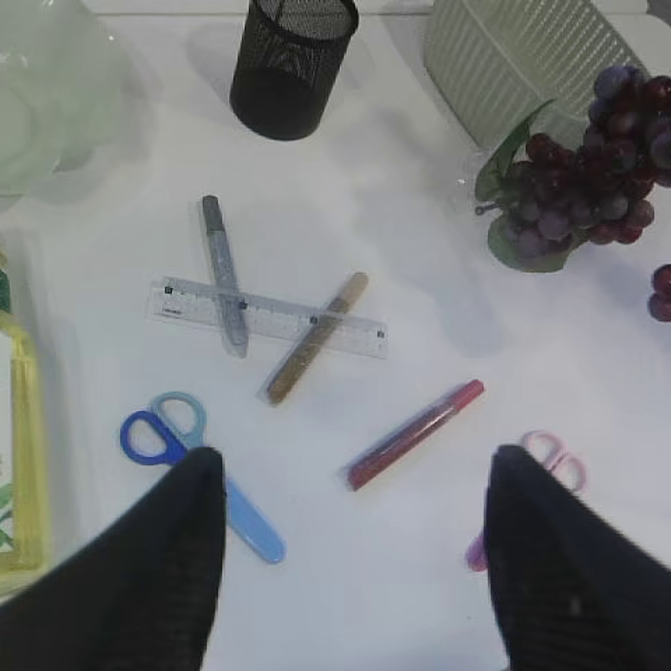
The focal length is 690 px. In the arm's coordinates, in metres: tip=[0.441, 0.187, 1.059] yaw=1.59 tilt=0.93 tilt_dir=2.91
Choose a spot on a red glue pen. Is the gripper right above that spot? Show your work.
Red glue pen: pixel (414, 435)
Where the gripper would land: (169, 639)
Error right in the picture ≈ 0.143 m
Error up in the picture ≈ 0.126 m
Picture right, in the arm's axes = (cos(yaw), sin(yaw)) = (cos(1.59), sin(1.59)) = (-0.019, 1.000)
Picture up, in the arm's axes = (-sin(yaw), cos(yaw)) = (-1.000, -0.019)
Move = error right * picture right + error up * picture up = 0.143 * (-0.019, 1.000) + 0.126 * (-1.000, -0.019) = (-0.129, 0.141) m
New position = tip + move = (0.441, 0.187) + (-0.129, 0.141) = (0.312, 0.328) m
Distance to move = sqrt((-0.129)^2 + 0.141^2) = 0.191 m
Lined up (within 0.02 m)? 0.191 >= 0.02, so no
